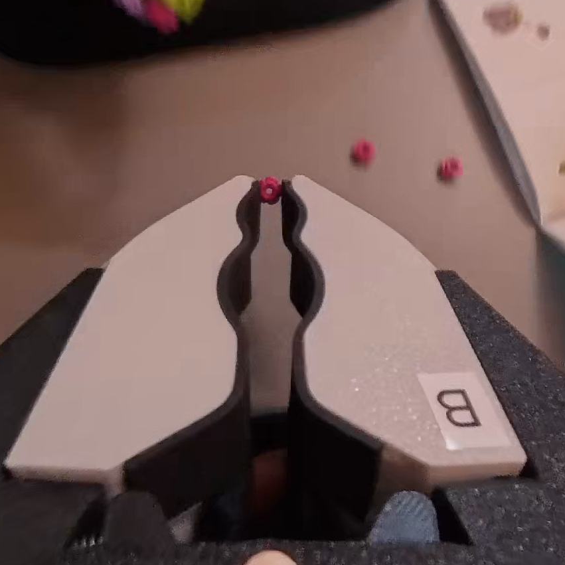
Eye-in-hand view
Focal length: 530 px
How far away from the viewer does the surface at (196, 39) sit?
7.1 inches.
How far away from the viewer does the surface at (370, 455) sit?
2.7 inches.
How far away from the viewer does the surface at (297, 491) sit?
5.9 inches.
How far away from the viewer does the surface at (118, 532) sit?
2.4 inches.
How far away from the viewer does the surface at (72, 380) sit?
3.0 inches.
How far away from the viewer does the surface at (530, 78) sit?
6.9 inches.
